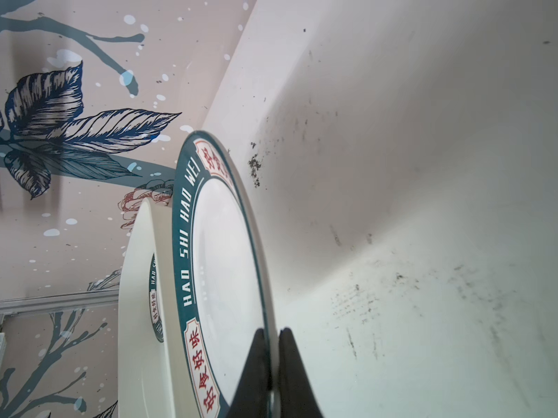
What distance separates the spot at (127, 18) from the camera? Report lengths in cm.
34.3 cm or so.
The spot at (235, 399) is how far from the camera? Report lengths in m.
0.062 m from the camera.
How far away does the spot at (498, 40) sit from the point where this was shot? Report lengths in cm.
Roughly 14.4 cm.
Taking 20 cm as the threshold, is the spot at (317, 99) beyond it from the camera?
Yes
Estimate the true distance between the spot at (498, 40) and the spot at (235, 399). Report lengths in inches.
Best guess: 8.6 in.
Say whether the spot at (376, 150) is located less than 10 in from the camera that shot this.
Yes
